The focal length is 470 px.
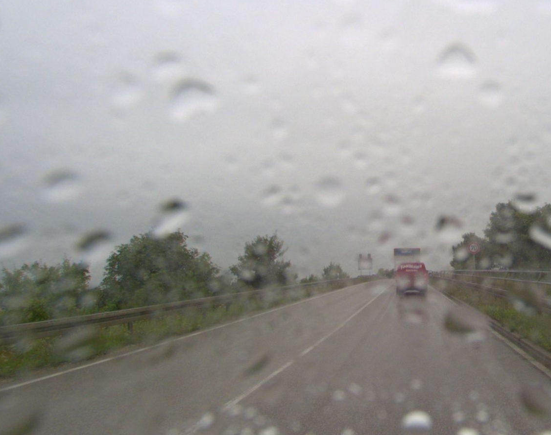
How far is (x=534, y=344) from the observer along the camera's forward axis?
756cm

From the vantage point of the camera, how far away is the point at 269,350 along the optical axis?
9.42 meters

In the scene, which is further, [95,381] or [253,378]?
[95,381]

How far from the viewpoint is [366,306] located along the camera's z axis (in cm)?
1935

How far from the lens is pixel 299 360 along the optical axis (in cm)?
798

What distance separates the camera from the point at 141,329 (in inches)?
500

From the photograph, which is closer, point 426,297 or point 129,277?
point 129,277

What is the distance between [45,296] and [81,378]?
1060 cm

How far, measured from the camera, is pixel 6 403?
6633mm

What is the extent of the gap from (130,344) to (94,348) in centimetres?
163

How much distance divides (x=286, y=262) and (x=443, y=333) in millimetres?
28630

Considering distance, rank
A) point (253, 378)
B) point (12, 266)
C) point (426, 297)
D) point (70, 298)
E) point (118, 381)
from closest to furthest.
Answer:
1. point (253, 378)
2. point (118, 381)
3. point (70, 298)
4. point (12, 266)
5. point (426, 297)

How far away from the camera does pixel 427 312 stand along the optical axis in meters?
25.3

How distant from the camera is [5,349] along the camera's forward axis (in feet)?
33.6

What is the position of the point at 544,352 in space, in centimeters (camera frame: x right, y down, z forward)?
(440, 217, 690)

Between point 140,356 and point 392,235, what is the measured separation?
120 ft

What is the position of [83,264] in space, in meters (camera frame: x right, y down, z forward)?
(-6.72, 1.81, 20.20)

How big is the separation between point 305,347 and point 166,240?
15.5m

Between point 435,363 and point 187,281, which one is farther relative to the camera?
point 187,281

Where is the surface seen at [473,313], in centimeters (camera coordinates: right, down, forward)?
(622, 299, 1397)

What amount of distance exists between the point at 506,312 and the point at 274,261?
29.3 meters

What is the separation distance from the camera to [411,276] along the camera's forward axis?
25702mm

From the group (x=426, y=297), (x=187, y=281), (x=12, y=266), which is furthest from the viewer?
(x=426, y=297)
